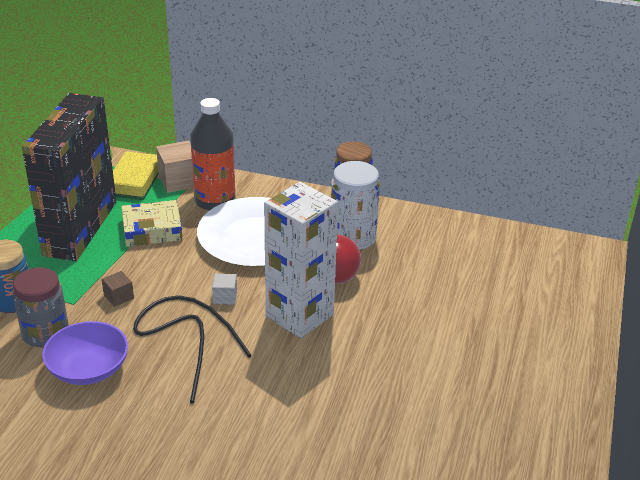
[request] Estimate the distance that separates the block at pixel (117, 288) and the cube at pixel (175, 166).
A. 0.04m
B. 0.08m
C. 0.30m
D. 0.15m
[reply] C
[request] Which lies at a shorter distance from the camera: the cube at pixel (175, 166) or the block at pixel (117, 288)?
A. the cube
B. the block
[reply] B
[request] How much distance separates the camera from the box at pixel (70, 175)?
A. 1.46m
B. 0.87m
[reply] A
